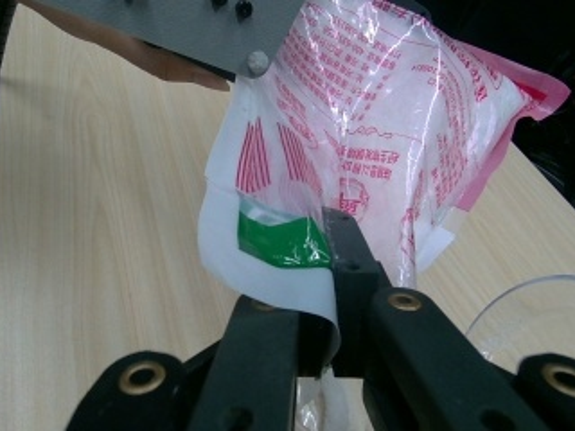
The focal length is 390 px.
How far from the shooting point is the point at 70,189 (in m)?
0.295

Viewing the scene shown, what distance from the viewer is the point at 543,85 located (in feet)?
0.504

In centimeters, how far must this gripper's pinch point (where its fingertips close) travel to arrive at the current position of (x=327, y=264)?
2.9

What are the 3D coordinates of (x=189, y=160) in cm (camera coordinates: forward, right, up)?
(34.8, -8.8, 4.9)

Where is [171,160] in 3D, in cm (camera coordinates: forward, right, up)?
(34.2, -10.2, 4.8)

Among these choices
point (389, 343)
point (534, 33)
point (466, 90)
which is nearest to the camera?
point (389, 343)

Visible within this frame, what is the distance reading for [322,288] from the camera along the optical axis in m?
0.078

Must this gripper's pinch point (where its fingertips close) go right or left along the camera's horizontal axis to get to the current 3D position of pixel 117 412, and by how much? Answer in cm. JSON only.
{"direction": "left", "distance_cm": 2.9}

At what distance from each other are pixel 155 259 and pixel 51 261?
2.63 inches

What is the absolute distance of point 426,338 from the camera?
64 millimetres

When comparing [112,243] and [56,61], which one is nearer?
[112,243]

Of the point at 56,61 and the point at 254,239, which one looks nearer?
the point at 254,239

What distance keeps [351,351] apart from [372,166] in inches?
2.30

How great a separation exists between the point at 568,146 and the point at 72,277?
1993mm

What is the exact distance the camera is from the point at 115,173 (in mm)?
316

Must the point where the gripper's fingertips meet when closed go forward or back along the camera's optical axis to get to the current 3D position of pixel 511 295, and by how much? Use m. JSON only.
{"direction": "forward", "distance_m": 0.051}

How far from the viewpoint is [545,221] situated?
45.1 cm

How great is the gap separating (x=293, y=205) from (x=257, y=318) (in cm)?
3.1

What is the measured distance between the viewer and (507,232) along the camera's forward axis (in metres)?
0.420

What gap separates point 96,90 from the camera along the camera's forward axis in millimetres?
369

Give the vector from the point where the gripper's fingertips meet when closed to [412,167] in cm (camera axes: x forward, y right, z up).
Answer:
(0.7, 3.1, 2.1)

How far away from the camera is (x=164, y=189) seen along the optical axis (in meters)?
0.321

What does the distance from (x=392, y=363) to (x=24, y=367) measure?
0.233m

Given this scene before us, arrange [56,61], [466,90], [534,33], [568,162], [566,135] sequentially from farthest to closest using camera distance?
[566,135] → [568,162] → [534,33] → [56,61] → [466,90]

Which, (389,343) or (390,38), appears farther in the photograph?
(390,38)

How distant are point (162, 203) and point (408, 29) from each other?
0.798 ft

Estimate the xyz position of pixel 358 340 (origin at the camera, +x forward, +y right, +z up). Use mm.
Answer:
(79, 14, -25)
